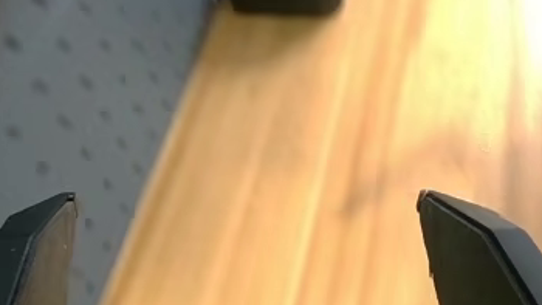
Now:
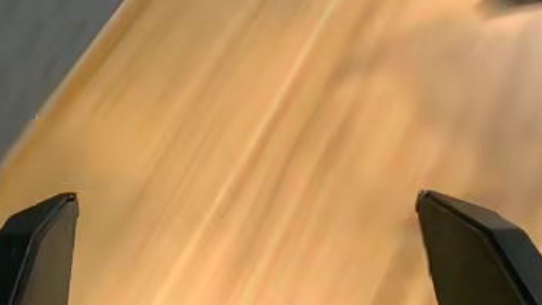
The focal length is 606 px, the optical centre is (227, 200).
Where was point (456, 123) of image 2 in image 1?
hidden
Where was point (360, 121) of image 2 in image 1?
[385, 248]
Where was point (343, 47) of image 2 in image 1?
[348, 184]
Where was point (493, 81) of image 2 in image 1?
[498, 172]
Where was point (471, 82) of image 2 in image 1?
[478, 180]
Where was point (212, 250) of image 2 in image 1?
out of view
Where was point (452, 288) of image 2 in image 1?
on the gripper
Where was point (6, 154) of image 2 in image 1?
out of view
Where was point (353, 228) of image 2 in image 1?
out of view
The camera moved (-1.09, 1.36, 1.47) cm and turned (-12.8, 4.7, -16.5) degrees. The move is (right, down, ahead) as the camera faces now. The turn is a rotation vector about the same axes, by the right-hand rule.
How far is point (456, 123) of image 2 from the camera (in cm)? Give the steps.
Same point in image 1: hidden, so can't triangulate
Depth ≈ 30.5 cm
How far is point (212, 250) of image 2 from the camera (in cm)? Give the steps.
Same point in image 1: out of view, so can't triangulate
Depth ≈ 28.0 cm
